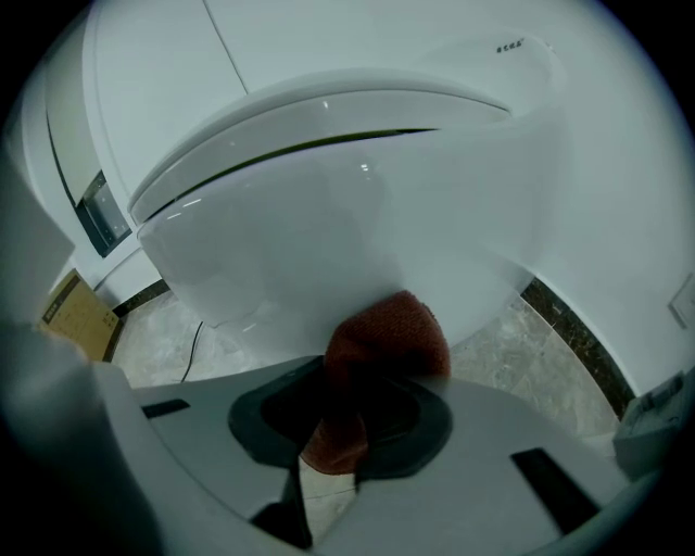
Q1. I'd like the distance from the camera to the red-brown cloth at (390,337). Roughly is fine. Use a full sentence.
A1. The red-brown cloth at (390,337) appears at a camera distance of 9 cm.

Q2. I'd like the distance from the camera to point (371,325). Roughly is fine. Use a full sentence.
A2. Point (371,325) appears at a camera distance of 9 cm.

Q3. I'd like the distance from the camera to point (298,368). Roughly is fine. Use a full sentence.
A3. Point (298,368) appears at a camera distance of 8 cm.

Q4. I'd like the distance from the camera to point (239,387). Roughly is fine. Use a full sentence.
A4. Point (239,387) appears at a camera distance of 5 cm.

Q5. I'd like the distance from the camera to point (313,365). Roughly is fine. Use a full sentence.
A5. Point (313,365) appears at a camera distance of 8 cm.

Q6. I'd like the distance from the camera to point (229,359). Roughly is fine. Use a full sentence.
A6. Point (229,359) appears at a camera distance of 41 cm.

